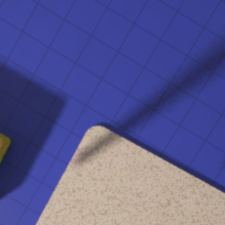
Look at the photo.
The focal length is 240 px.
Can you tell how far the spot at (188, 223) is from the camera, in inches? 6.5 in
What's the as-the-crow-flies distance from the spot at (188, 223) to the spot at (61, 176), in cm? 9.4 cm
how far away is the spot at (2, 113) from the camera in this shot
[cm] 15.5 cm
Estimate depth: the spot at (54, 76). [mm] 164 mm
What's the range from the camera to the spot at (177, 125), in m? 0.175 m
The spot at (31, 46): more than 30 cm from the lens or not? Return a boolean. false
